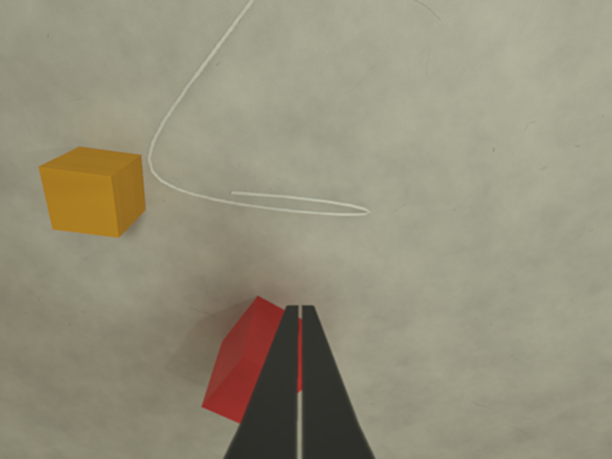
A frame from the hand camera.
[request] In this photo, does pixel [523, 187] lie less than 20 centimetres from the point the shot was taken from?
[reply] no
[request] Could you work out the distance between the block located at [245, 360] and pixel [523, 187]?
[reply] 28 centimetres
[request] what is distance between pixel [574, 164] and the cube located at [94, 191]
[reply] 39 centimetres
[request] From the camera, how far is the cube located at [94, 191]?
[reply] 28 centimetres
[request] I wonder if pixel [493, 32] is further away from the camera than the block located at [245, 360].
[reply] no
